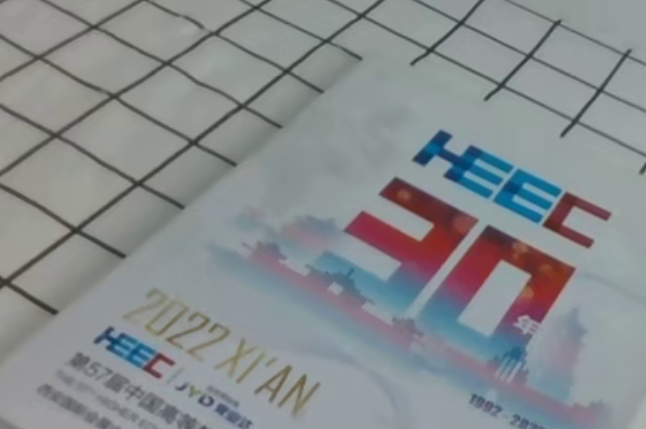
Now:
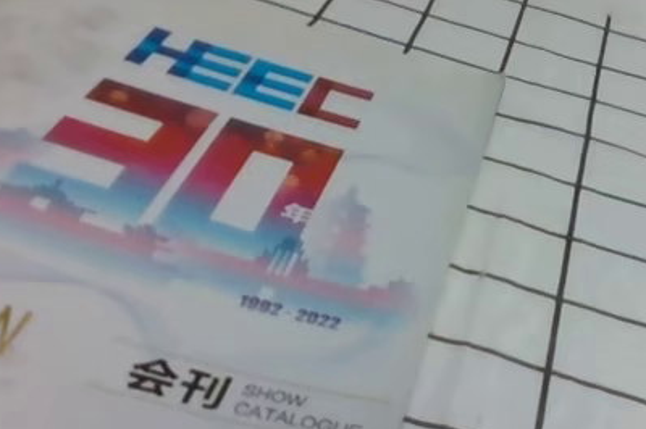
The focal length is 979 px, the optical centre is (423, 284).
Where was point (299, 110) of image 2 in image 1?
[544, 223]
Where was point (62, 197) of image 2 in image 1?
[351, 285]
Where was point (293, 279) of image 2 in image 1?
[513, 387]
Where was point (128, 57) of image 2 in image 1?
[415, 158]
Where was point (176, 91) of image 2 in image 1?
[448, 194]
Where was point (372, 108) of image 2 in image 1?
[606, 229]
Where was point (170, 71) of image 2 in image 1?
[446, 175]
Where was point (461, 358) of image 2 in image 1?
out of view
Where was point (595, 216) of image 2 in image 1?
out of view
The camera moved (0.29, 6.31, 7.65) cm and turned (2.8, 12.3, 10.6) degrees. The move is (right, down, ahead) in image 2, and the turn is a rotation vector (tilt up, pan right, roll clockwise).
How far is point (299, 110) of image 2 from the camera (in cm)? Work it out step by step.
Match in image 1: (544, 223)
Lens distortion: small
Corrected for the turn = (544, 223) rotated by (-2.8, -12.3, -10.6) degrees = (325, 269)
Parallax in y = 269 − 110 = 159 px
Pixels from centre = 269 − 284 = -15 px
Depth = (focal length × move down − pixels from centre × move ahead) / parallax = (979 × 6.31 − (-15) × 7.65) / 159 = (6177.49 − (-114.75)) / 159 = 6292.24 / 159 = 39.6 cm
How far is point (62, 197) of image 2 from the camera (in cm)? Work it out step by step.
Match in image 1: (351, 285)
Lens distortion: small
Corrected for the turn = (351, 285) rotated by (-2.8, -12.3, -10.6) degrees = (140, 368)
Parallax in y = 368 − 197 = 171 px
Pixels from centre = 368 − 284 = 84 px
Depth = (focal length × move down − pixels from centre × move ahead) / parallax = (979 × 6.31 − 84 × 7.65) / 171 = (6177.49 − 642.6) / 171 = 5534.89 / 171 = 32.4 cm
